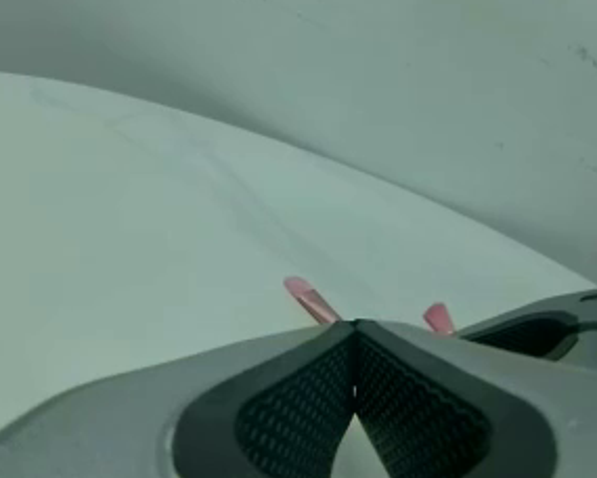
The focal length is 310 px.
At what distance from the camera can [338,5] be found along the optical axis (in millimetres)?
350

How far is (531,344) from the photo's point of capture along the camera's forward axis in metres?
0.131

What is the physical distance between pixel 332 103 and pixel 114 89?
0.368 meters

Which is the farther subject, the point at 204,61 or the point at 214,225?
the point at 204,61

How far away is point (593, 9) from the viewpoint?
26.2 centimetres

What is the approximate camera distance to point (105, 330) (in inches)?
6.22

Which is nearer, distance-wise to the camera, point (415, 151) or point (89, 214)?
point (89, 214)

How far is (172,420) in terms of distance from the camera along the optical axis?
60 millimetres

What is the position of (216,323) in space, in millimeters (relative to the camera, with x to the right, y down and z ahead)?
(-47, 49, 186)

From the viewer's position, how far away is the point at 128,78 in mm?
455

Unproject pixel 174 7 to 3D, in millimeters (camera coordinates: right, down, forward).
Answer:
(-200, -330, 387)

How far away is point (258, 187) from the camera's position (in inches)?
12.75

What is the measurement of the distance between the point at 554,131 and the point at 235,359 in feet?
1.770

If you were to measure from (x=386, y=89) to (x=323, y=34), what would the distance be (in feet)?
0.389

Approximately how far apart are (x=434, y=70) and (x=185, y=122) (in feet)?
1.151

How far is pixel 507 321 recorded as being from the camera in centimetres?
13.8

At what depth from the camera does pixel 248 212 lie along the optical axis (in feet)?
0.933

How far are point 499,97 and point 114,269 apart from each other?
494 mm

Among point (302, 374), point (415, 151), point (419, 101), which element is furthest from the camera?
point (415, 151)

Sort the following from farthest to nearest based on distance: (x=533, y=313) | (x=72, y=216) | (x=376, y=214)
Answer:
(x=376, y=214) → (x=72, y=216) → (x=533, y=313)

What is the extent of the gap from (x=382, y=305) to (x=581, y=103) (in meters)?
0.464

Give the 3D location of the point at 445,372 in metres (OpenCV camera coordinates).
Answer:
(0.035, 0.035, 0.074)

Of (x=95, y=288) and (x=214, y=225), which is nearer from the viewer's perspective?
(x=95, y=288)
